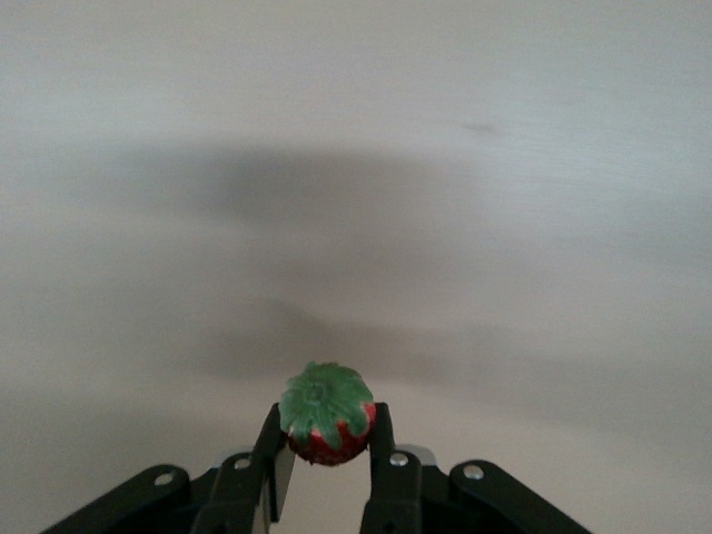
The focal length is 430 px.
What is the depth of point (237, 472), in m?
0.113
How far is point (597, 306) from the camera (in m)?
0.200
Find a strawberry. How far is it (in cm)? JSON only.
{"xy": [327, 408], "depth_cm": 13.8}
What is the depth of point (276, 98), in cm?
19.5
